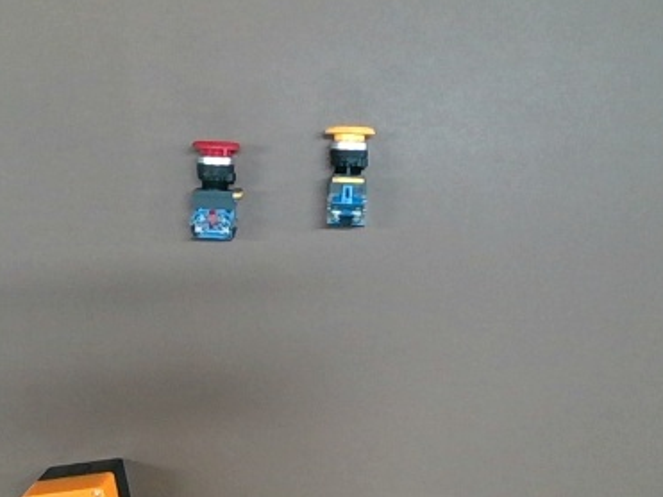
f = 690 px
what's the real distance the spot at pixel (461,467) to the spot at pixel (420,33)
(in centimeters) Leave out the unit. 36.3
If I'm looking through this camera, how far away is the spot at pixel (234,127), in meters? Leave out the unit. 0.566
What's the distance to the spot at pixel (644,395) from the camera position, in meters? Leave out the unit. 0.596
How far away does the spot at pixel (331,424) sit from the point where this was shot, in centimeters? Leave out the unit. 59.1
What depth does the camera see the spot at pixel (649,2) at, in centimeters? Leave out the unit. 56.8
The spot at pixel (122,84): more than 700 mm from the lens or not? No
